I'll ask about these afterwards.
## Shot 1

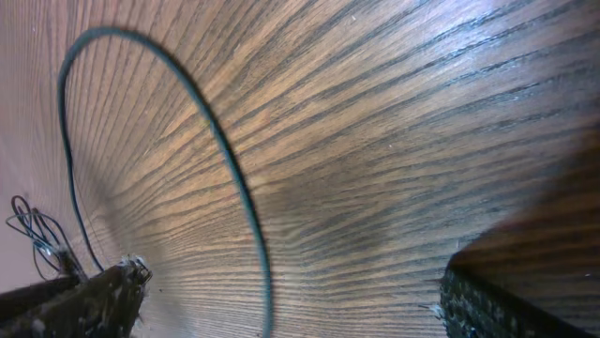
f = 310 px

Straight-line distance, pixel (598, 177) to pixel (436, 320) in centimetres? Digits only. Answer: 6.7
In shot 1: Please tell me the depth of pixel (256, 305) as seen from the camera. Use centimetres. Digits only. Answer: 18.1
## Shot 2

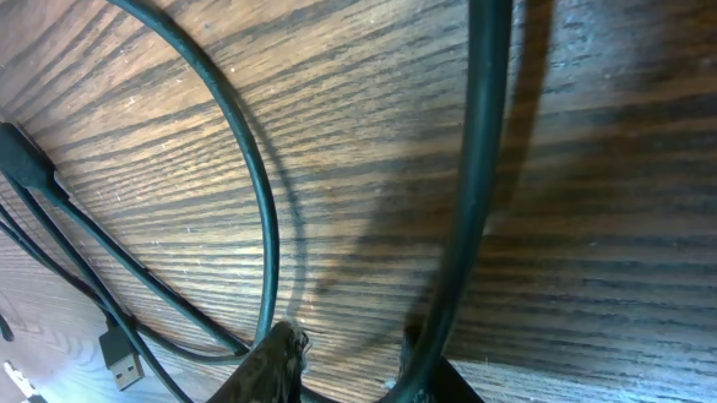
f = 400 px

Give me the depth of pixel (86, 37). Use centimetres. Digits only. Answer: 10.1
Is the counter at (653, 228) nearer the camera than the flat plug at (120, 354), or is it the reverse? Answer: counter
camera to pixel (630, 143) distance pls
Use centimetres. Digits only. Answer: 5.3
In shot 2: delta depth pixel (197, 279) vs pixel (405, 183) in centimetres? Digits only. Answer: 6.4
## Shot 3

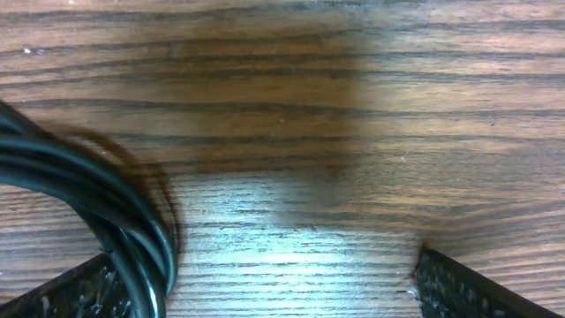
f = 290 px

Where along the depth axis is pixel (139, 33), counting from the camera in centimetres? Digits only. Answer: 7.2
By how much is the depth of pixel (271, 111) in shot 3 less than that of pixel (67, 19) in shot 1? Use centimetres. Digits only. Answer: 11.4
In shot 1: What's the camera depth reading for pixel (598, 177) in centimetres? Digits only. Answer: 6.5
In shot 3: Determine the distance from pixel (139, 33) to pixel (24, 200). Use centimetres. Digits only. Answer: 6.6
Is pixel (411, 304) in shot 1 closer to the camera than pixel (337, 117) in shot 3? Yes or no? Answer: no
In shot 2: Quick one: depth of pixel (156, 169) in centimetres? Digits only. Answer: 11.6
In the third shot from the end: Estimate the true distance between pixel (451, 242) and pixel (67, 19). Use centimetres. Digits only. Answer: 24.8
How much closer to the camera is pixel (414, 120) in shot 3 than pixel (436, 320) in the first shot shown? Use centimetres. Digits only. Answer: 2.6
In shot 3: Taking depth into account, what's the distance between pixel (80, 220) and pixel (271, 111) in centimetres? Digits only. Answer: 7.2
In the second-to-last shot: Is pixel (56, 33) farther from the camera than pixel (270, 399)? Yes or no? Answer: yes
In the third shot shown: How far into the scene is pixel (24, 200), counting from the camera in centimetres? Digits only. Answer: 9.0
